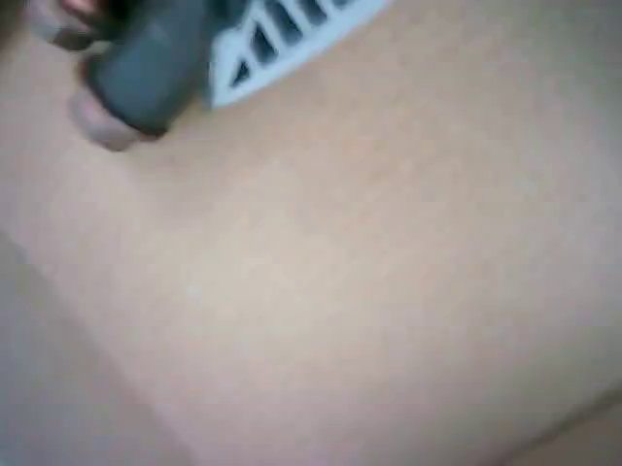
| lens-to-point at (x=461, y=217) distance | 138 millimetres |
| the point at (x=493, y=228) / the point at (x=566, y=309) distance | 35 millimetres |
| viewer distance to the point at (x=566, y=309) | 139 millimetres |
| camera-to-point at (x=493, y=228) distance | 137 millimetres |
| the point at (x=513, y=138) depth value | 132 millimetres |
| camera depth of the point at (x=459, y=299) | 143 millimetres |
